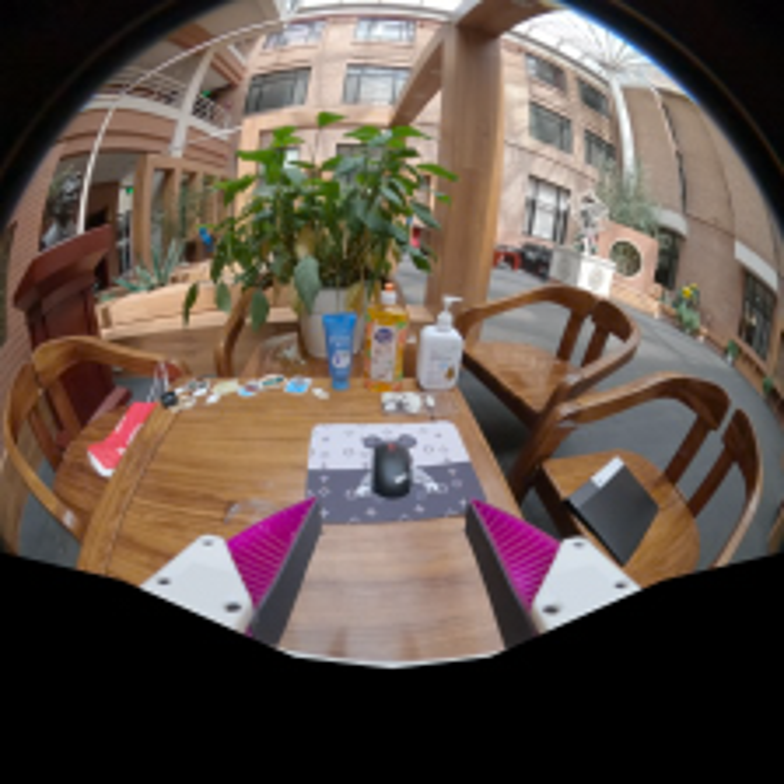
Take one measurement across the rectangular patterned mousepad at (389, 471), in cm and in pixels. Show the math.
True span: about 25.3 cm
Opposite edges: (309, 474), (473, 469)
Span in the image = sqrt((473 - 309)^2 + (474 - 469)^2) = 164 px
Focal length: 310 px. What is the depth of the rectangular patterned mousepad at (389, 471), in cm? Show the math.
Depth = focal length * true span / span in the image = 310 * 25.3 / 164 = 47.8 cm
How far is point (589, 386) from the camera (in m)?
0.848
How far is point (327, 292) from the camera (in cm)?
94.0
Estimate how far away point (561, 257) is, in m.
4.955
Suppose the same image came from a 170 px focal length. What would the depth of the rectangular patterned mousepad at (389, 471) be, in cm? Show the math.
Depth = focal length * true span / span in the image = 170 * 25.3 / 164 = 26.2 cm
